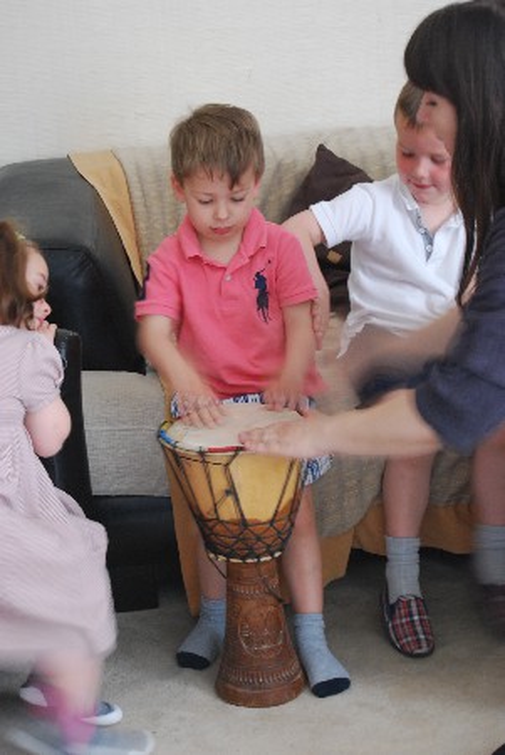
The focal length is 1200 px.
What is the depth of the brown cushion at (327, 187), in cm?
307.4
